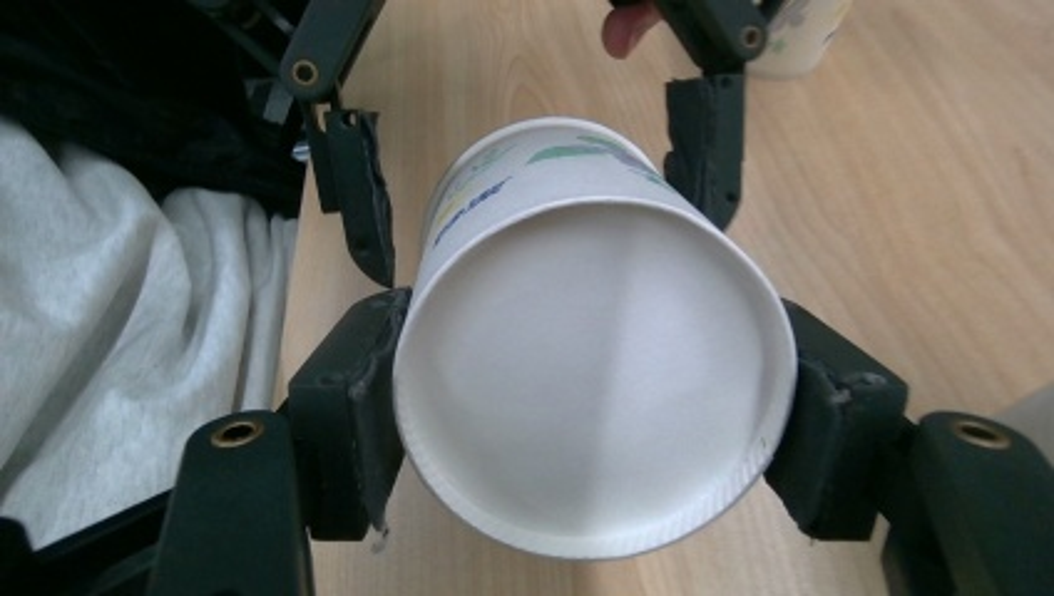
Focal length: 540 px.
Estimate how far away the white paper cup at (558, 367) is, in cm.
7.4
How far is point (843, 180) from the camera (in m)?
0.25
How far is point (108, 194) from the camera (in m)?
0.25
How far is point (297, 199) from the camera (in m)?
0.33
